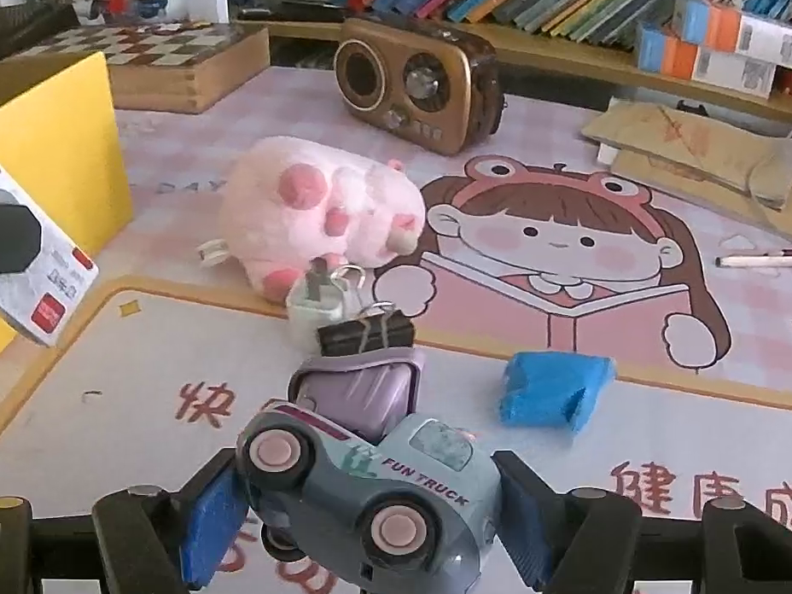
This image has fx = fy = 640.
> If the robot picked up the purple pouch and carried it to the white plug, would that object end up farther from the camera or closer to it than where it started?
farther
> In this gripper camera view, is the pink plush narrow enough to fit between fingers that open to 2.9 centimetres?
No
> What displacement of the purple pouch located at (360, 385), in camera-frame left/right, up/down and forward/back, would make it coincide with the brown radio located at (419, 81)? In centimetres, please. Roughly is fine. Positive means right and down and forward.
[4, -18, 31]
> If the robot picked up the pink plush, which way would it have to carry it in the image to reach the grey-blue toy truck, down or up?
down
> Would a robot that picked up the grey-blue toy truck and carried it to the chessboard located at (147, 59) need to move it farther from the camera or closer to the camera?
farther
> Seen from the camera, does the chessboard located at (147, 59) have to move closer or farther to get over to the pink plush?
closer
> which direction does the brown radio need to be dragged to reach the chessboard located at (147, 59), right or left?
left
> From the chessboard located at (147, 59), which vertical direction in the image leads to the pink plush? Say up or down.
down
